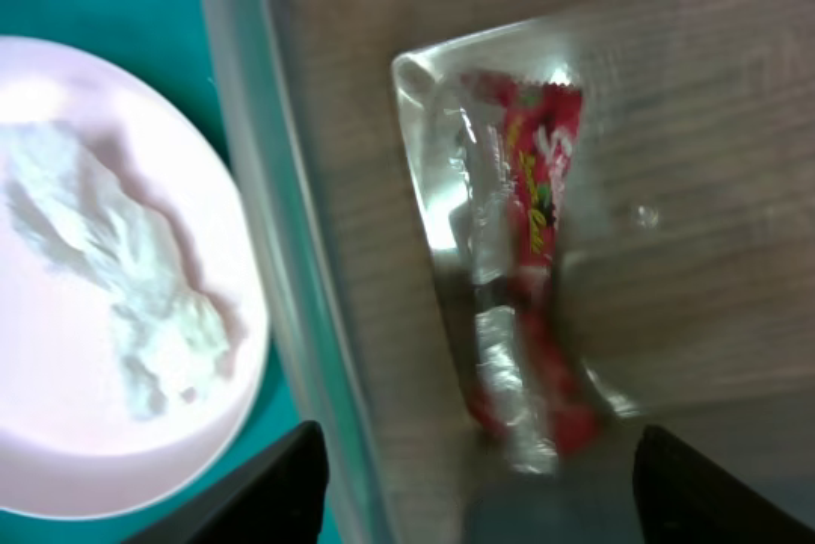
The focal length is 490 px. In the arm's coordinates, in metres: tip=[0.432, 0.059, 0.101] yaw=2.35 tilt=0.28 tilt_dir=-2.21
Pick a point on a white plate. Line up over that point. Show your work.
White plate: at (95, 463)
Where the gripper would land: (489, 332)
Gap right in the image ≈ -0.174 m
Gap up in the image ≈ -0.068 m
Image right, in the arm's axes = (cos(yaw), sin(yaw)) = (cos(2.35), sin(2.35)) = (-0.703, 0.711)
Image up, in the arm's axes = (-sin(yaw), cos(yaw)) = (-0.711, -0.703)
Move = gap right × image right + gap up × image up = -0.174 × (-0.703, 0.711) + (-0.068) × (-0.711, -0.703) = (0.171, -0.076) m
Target = tip + move = (0.432, 0.059) + (0.171, -0.076) = (0.603, -0.017) m
Length of the move = √(0.171² + (-0.076)²) = 0.187 m
Lined up to begin with (within 0.02 m)? 0.187 ≥ 0.02, so no
